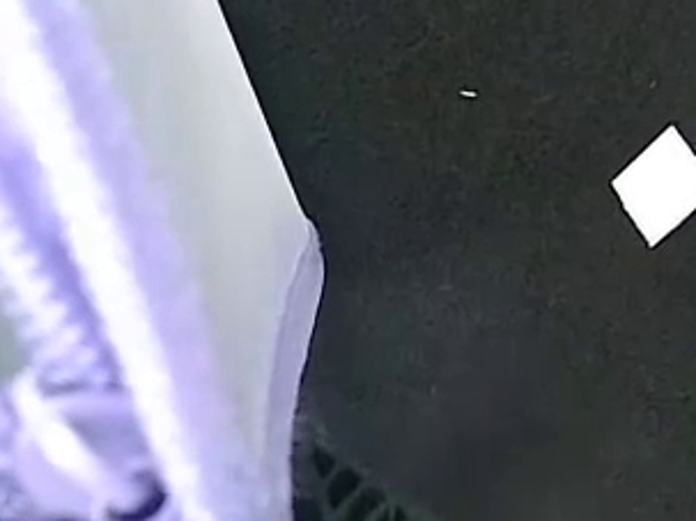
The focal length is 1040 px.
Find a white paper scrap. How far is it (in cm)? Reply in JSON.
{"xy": [662, 182], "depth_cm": 27.8}
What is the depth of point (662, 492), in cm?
29.1
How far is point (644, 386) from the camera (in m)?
0.286
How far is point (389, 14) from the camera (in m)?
0.263
